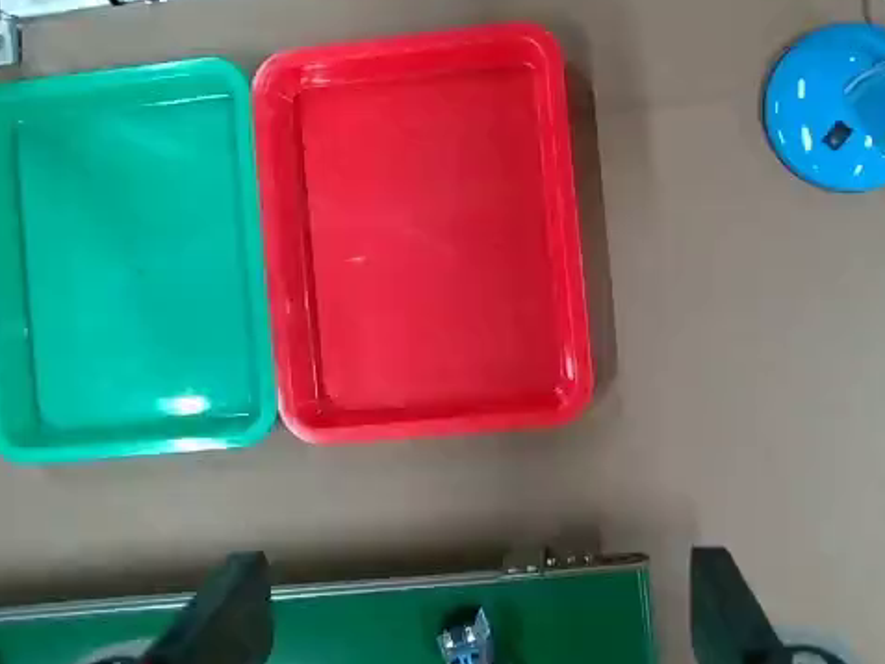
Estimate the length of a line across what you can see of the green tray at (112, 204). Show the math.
Physical size ≈ 32.6 cm
Opposite edges: (101, 73), (133, 452)
Apparent size = sqrt((133 - 101)^2 + (452 - 73)^2) = 380 px
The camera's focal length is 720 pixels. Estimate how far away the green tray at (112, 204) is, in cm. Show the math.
Depth = focal length * physical size / apparent size = 720 * 32.6 / 380 = 61.8 cm
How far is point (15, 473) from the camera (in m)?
0.65
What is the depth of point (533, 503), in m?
0.61
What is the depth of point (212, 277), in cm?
63.3
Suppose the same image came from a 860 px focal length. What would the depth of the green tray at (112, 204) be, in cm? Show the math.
Depth = focal length * physical size / apparent size = 860 * 32.6 / 380 = 73.8 cm
